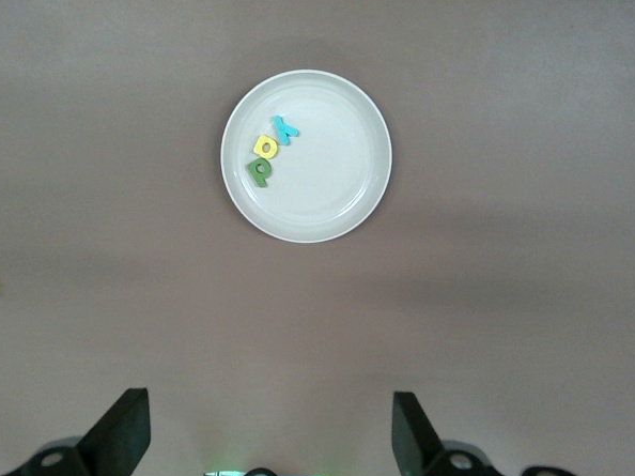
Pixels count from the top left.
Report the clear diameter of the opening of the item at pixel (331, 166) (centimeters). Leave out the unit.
19
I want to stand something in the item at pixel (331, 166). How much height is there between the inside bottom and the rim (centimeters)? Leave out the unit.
2
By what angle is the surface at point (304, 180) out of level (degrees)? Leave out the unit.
1
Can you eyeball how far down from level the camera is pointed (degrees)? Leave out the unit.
73
